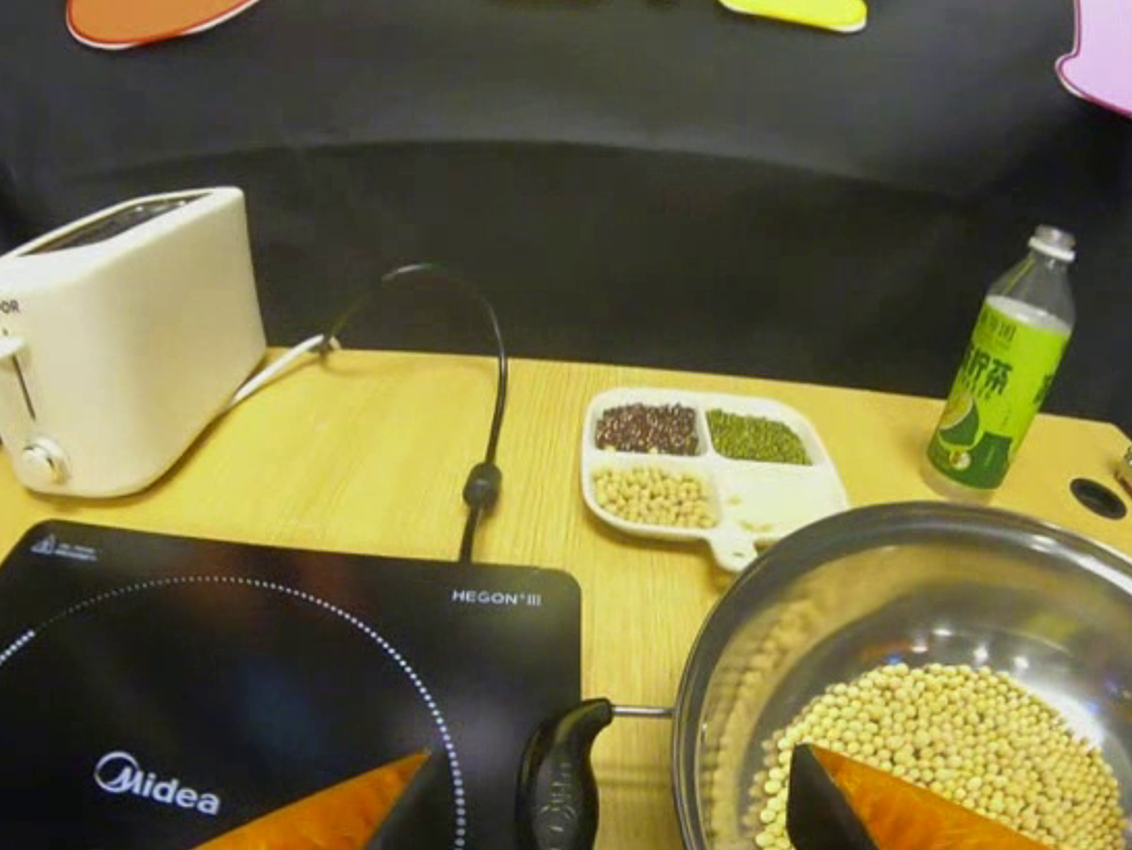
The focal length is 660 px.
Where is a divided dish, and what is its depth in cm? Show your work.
Position in the image: (697, 461)
Edge pixels: (580, 461), (848, 499)
Span in the image = sqrt((848 - 580)^2 + (499 - 461)^2) = 271 px
Physical span ≈ 15.0 cm
Depth = focal length * physical span / span in the image = 660 * 15.0 / 271 = 36.5 cm
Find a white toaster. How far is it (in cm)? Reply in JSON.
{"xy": [121, 332], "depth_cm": 25.7}
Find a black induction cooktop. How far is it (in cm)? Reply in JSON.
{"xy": [235, 722], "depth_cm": 16.4}
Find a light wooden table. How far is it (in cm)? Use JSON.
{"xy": [357, 455], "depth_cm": 36.7}
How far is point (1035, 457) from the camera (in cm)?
43.2
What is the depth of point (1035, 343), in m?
0.31
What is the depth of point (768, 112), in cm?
48.1
